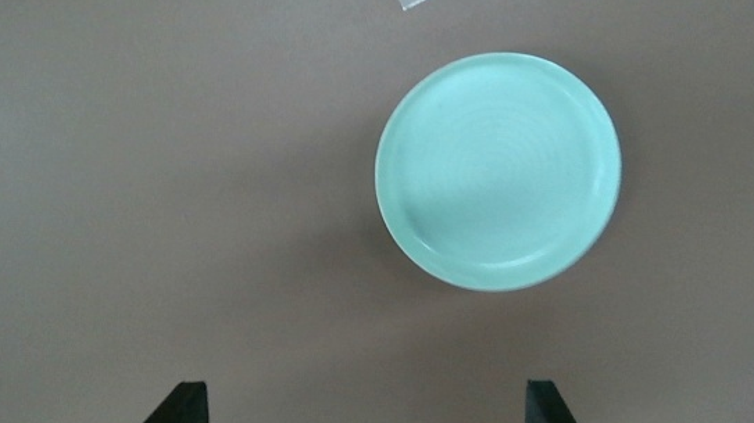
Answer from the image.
horizontal and vertical gripper correction for the green plate located at (500,162) ... 8.7 cm right, then 6.0 cm up
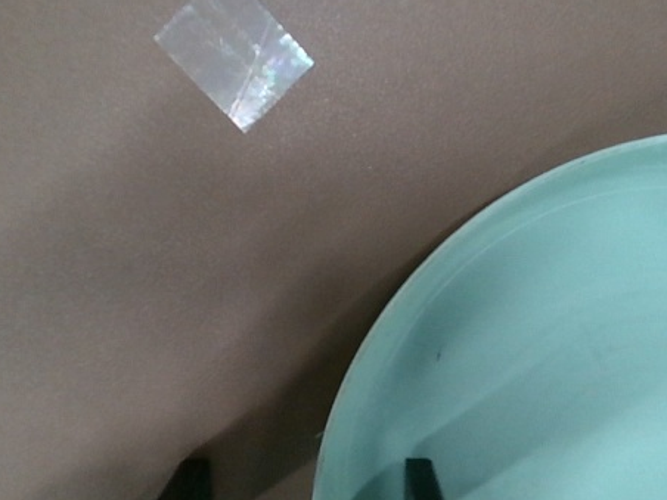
horizontal and vertical gripper correction for the pale green plate located at (592,360) ... 7.3 cm right, then 4.2 cm up
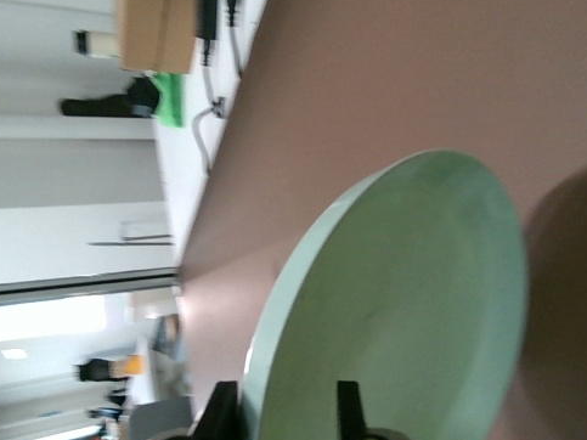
horizontal and vertical gripper correction for the pale green plate located at (398,298) ... 4.5 cm right, then 3.0 cm up
